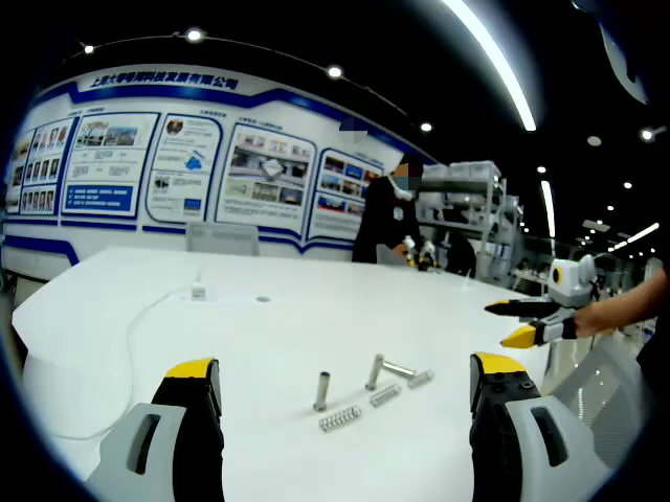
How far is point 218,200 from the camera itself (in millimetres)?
1825

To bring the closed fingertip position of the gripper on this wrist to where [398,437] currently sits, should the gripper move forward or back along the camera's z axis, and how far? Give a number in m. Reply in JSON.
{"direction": "forward", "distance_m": 0.067}

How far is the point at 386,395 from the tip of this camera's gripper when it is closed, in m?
0.21

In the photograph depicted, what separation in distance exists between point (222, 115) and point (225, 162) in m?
0.51

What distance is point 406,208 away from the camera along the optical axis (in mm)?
1643

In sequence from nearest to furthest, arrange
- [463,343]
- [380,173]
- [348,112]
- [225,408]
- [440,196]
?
[225,408]
[463,343]
[348,112]
[380,173]
[440,196]

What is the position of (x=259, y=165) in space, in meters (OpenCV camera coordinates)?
(-0.817, -0.892, 1.961)

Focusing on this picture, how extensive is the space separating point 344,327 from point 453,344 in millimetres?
257

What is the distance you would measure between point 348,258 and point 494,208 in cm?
205.5

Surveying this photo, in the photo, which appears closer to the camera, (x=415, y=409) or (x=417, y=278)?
(x=415, y=409)

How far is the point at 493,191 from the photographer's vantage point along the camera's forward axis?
2128 mm

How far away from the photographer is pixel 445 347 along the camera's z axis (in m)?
0.42

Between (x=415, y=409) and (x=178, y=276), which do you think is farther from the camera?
(x=178, y=276)

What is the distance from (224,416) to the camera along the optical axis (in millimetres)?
170

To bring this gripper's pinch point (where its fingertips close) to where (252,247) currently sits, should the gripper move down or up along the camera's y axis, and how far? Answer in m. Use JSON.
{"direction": "up", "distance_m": 0.106}

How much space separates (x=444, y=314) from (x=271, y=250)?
193.0cm

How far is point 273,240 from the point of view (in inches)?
87.54

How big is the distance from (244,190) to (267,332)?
1913 mm

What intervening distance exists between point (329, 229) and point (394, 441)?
242.8cm

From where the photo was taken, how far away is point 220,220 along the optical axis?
188.0 cm

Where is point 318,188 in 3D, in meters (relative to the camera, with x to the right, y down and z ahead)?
(-0.252, -0.739, 2.360)

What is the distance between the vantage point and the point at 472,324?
0.56 metres

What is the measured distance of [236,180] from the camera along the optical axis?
1873mm

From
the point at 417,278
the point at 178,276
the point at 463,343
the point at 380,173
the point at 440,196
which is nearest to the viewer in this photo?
the point at 463,343

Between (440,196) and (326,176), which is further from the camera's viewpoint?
(440,196)

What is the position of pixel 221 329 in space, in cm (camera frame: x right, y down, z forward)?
(-22.2, 13.7, 35.0)

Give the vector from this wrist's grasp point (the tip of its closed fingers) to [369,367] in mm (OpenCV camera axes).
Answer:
(42, 126, 215)
